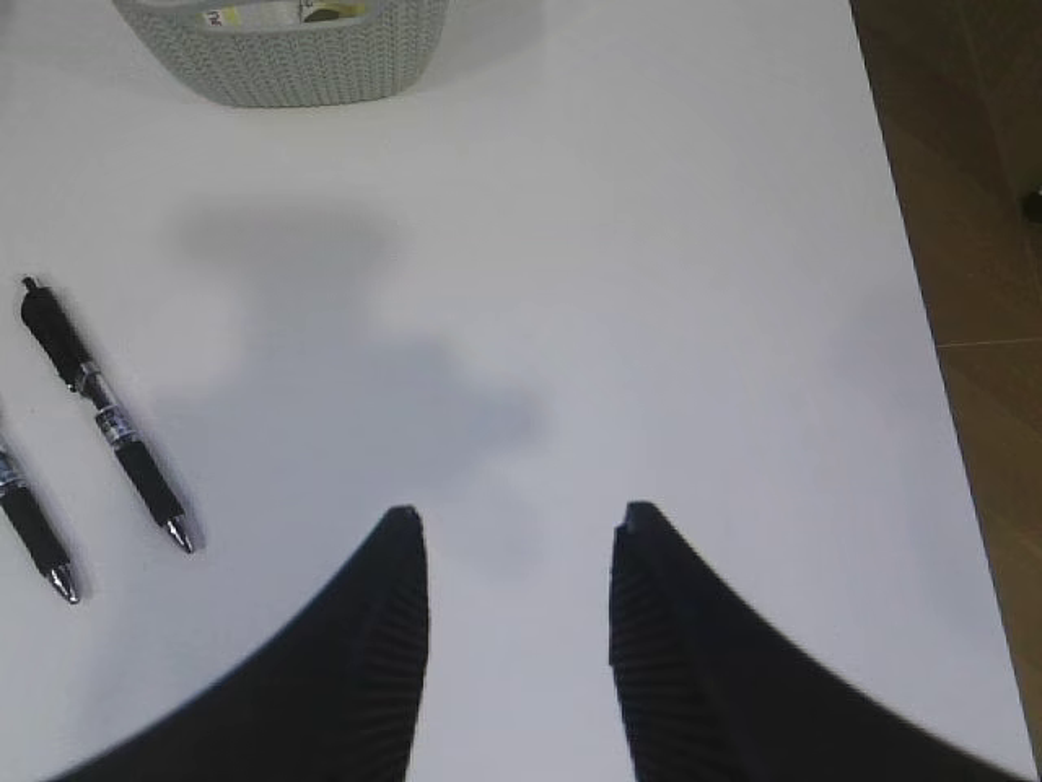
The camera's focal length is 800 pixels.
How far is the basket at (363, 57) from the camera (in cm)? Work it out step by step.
Physical span: about 12.4 cm
Opposite edges: (153, 53), (432, 53)
Span in the image = 432 - 153 = 279 px
Depth = focal length * physical span / span in the image = 800 * 12.4 / 279 = 35.6 cm
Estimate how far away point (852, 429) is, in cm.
38.4
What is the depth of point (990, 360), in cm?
117.3
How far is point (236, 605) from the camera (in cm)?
33.9
